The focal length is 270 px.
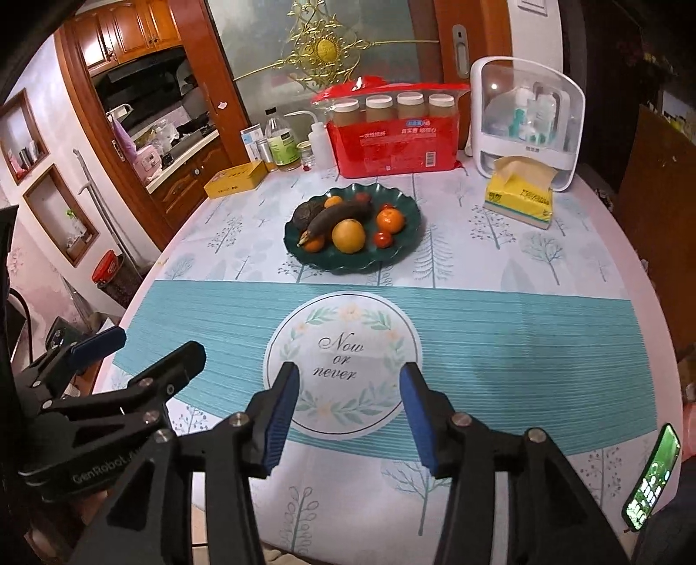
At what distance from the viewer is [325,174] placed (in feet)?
2.063

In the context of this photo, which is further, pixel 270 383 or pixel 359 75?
pixel 359 75

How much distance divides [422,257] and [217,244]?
433mm

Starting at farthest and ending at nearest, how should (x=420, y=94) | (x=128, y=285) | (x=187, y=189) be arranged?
(x=187, y=189) > (x=128, y=285) > (x=420, y=94)

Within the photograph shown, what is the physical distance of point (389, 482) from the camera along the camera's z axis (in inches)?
8.86

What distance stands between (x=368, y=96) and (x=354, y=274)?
14.80 inches

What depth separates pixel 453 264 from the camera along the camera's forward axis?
14.91 inches

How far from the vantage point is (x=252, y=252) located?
0.485 m

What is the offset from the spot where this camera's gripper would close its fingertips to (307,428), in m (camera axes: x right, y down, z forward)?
(-0.049, 0.112, 0.147)

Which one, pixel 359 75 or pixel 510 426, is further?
pixel 359 75

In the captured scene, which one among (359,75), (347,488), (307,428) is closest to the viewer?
(347,488)

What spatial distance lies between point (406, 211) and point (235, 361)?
0.375 metres

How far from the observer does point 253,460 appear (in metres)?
0.062

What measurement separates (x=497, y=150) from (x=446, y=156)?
0.122 m

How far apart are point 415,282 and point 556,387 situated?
0.245 m

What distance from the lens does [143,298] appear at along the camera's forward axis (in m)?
0.487

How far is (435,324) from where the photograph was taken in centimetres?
32.7

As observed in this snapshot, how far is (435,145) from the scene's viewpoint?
48.9cm

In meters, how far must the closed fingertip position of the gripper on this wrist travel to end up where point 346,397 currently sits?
0.180

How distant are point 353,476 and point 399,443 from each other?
0.061 meters

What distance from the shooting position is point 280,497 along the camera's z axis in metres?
0.228

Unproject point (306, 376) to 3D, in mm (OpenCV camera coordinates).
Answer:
(-53, 96, 316)

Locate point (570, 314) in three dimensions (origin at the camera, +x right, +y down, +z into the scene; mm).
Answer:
(318, 23, 285)

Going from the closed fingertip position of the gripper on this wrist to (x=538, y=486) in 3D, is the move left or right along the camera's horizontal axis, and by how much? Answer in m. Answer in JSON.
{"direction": "right", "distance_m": 0.047}

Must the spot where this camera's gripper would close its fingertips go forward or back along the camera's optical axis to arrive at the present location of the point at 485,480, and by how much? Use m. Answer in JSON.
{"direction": "back", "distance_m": 0.083}

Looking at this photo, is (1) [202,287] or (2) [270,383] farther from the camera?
(1) [202,287]

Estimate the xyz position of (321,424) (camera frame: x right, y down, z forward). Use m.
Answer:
(-0.031, 0.142, 0.276)
